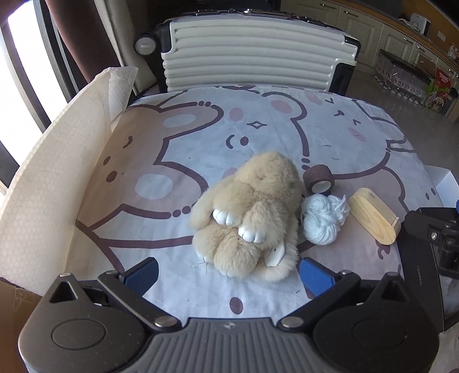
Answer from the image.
Question: Is the statement that the white yarn ball outsizes the tan plush rabbit in real life untrue?
Answer: yes

Question: To keep the white yarn ball in the shot while discarding one half, left or right, which half goes?
Answer: left

Question: Which would leave less of the scene visible when the robot holds it up to its camera, the tan plush rabbit or the white yarn ball?
Answer: the tan plush rabbit

Question: If the tan plush rabbit and the brown tape roll traded places in a tray, with the brown tape roll moving to where the tan plush rabbit is, which way in the image would the brown tape roll move, left or right?
Answer: left

Question: If I drag the white yarn ball straight away from the tan plush rabbit, which way does it move in the image, right or left?
Answer: right

